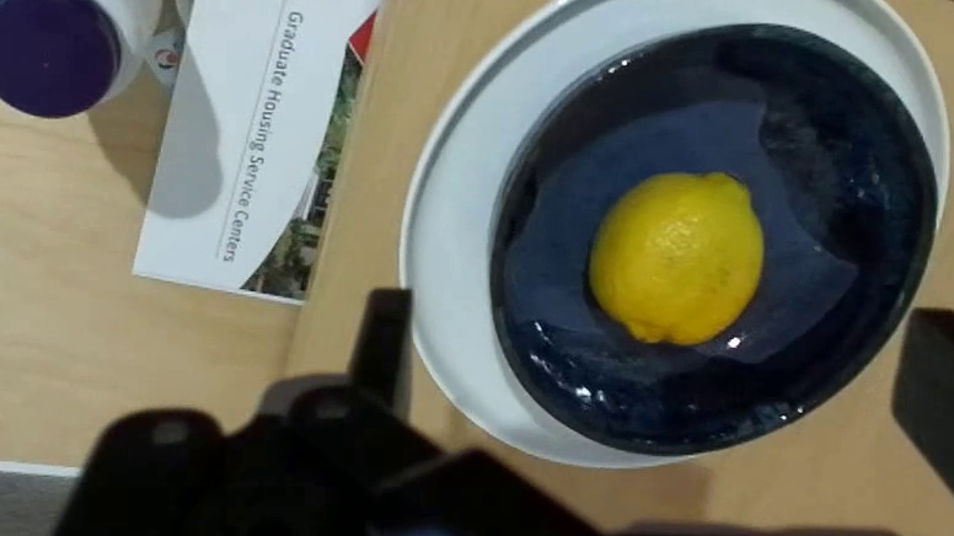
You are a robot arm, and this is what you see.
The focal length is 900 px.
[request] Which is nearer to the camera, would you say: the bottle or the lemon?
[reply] The bottle.
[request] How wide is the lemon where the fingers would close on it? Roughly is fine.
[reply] About 0.07 m.
